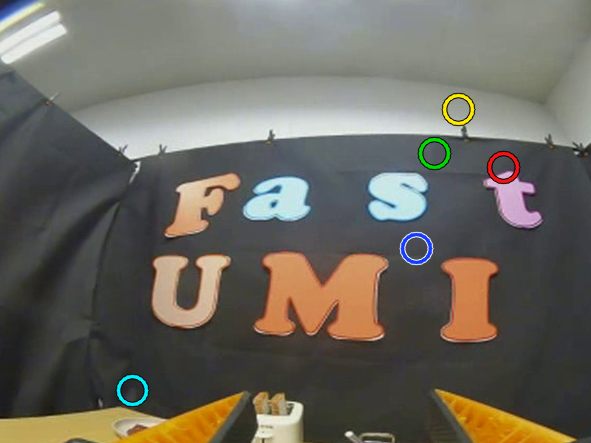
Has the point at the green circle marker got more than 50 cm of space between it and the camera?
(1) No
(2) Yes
2

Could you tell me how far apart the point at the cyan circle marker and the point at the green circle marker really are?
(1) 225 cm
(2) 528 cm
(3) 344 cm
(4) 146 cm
4

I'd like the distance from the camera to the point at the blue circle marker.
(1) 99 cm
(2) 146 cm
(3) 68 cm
1

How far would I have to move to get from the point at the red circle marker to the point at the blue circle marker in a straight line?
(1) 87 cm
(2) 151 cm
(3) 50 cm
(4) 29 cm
3

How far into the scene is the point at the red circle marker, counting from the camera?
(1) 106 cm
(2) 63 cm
1

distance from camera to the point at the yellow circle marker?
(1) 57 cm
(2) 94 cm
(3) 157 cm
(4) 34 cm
3

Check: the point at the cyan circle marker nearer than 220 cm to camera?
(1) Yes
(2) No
1

